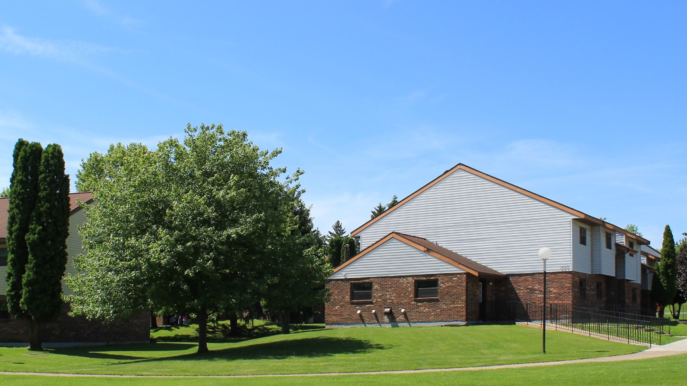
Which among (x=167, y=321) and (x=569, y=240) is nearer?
(x=569, y=240)

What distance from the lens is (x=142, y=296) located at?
87.0 feet

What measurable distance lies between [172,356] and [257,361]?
21.8ft

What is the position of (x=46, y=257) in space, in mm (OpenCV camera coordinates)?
(-14027, 3036, 31235)

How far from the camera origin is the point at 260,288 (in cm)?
2576

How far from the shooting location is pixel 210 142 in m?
28.1

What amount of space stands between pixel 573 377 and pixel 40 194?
25762 millimetres

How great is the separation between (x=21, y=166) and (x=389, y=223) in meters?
21.7

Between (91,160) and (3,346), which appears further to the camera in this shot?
(91,160)

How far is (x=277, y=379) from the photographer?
17141 millimetres

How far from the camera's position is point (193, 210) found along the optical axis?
25.8 meters

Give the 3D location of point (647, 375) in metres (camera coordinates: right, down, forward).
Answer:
(7.20, 4.33, 15.66)

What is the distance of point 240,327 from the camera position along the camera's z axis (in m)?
45.7

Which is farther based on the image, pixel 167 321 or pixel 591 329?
pixel 167 321

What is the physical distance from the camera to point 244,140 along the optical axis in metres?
29.0

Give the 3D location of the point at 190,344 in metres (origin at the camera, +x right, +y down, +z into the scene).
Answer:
(-8.61, 8.52, 37.29)

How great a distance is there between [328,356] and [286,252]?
5.90 meters

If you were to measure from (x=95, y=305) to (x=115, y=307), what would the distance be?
965 millimetres

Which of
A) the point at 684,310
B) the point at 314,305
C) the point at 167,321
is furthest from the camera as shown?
the point at 684,310

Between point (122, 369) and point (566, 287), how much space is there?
23.9 metres

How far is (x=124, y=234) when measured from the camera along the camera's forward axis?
26935 mm

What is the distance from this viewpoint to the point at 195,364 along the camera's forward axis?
22398 millimetres

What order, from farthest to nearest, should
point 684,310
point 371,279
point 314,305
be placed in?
point 684,310
point 371,279
point 314,305
